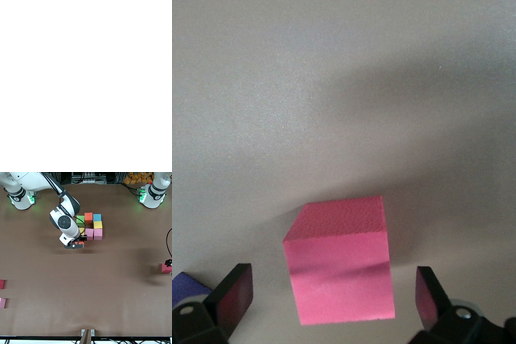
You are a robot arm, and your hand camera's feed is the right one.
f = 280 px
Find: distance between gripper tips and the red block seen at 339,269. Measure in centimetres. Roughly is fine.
1 centimetre
